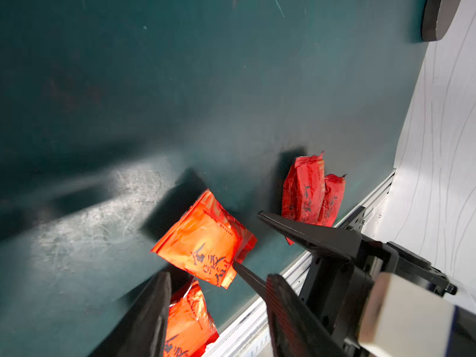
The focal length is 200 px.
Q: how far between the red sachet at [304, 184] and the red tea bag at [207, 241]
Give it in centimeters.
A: 12.7 cm.
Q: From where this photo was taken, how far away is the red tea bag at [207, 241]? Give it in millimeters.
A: 146 mm.
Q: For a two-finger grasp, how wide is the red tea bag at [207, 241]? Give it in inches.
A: 2.0 in.
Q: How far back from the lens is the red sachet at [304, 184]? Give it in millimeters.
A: 215 mm.
